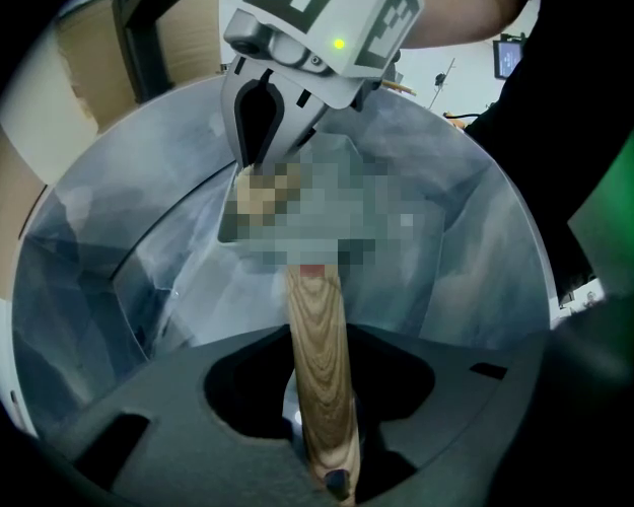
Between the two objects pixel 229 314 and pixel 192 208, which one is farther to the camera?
pixel 192 208

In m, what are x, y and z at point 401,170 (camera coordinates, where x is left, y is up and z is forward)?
(-0.139, 0.136, 0.216)

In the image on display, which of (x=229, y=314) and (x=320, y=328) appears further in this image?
(x=229, y=314)

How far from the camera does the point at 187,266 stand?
0.447 ft

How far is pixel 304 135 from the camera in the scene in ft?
0.331

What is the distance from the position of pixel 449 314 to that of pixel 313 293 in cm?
12.8

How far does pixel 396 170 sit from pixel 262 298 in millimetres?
271

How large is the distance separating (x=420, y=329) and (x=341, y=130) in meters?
0.305

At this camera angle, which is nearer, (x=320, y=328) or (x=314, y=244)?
(x=320, y=328)

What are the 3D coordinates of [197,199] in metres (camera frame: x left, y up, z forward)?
(0.168, 0.076, 0.176)

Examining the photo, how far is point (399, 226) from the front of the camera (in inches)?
7.25

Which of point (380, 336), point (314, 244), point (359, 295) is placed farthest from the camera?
point (359, 295)

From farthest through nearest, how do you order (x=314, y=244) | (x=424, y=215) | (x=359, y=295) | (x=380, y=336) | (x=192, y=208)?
1. (x=424, y=215)
2. (x=192, y=208)
3. (x=359, y=295)
4. (x=314, y=244)
5. (x=380, y=336)

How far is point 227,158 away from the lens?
7.67 inches

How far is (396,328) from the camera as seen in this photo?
0.131 m

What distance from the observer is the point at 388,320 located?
13.4cm

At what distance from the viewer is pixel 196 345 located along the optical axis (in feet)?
0.346

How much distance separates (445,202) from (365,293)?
0.713 ft

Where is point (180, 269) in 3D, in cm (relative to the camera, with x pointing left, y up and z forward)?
(14.9, -1.8, 13.4)

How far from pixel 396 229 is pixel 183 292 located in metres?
0.253

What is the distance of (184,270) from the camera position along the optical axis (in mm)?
134

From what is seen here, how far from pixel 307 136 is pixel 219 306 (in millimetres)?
173

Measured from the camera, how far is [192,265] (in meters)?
0.138
